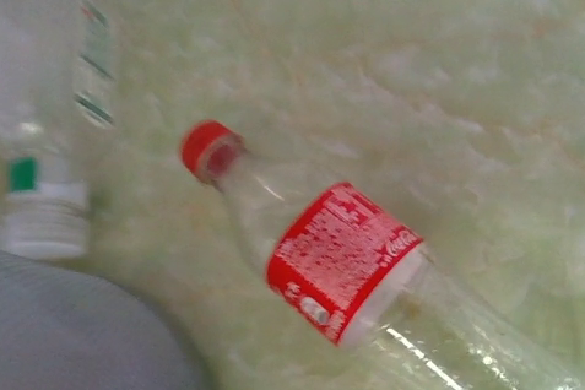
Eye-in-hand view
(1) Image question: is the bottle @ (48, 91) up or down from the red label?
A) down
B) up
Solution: B)
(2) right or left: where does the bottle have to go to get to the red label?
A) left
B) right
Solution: B)
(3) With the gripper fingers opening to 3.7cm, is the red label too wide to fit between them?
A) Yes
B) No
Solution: A)
